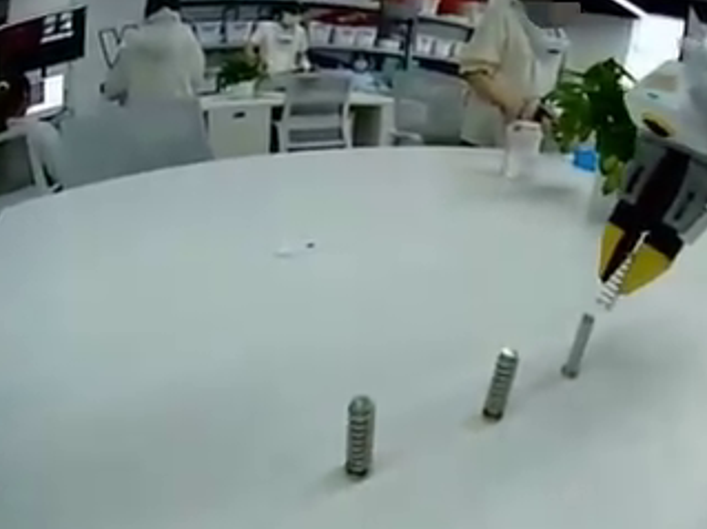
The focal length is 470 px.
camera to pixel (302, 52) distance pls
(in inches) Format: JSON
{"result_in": 175.0}

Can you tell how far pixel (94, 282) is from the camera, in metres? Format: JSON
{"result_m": 0.511}

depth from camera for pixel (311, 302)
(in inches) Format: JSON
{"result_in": 18.5}

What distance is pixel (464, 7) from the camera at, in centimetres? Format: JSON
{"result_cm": 571.5}

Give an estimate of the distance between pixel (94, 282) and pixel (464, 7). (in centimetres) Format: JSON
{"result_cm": 657.1}

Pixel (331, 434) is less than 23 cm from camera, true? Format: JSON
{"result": false}

